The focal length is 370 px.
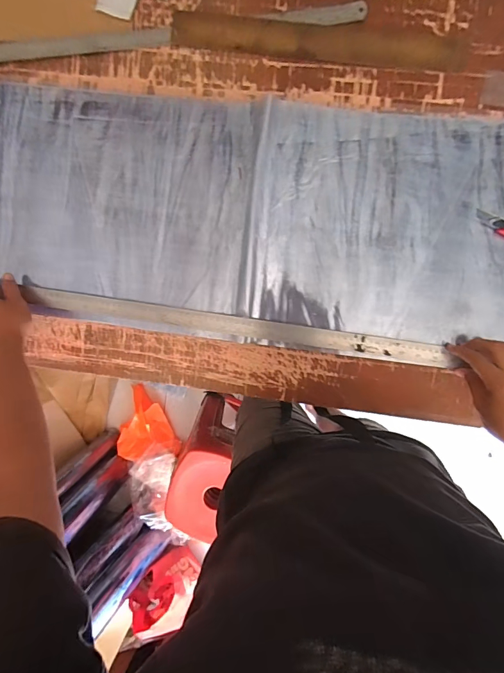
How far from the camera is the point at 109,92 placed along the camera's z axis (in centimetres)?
58.8

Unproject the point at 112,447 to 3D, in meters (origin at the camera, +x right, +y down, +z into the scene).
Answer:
(-0.573, 0.457, 1.512)

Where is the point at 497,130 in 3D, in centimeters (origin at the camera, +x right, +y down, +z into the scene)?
(35.8, -30.1, 53.7)

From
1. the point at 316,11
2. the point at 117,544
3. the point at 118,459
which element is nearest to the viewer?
the point at 316,11

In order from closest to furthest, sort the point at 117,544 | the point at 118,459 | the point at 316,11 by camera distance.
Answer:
the point at 316,11 < the point at 117,544 < the point at 118,459

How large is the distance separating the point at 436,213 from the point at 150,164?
1.480 feet

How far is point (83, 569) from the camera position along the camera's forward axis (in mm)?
1153

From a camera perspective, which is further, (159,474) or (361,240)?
(159,474)

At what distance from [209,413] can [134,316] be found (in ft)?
2.00

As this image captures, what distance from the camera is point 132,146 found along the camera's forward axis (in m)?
0.59

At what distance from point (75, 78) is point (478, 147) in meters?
0.63

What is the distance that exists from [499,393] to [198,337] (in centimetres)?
44.1

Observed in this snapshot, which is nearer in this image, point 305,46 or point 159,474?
point 305,46

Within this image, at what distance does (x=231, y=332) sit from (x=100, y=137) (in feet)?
1.24

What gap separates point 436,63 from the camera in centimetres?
53.8

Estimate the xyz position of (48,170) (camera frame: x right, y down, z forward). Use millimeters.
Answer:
(-334, -272, 604)

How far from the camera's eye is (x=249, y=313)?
579mm

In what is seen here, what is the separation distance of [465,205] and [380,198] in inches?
4.87

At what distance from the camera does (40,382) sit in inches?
52.09

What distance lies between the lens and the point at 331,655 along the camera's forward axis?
0.629 ft

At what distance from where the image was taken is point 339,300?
575 millimetres

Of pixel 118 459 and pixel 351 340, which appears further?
pixel 118 459

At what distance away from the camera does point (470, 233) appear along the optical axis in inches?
21.44
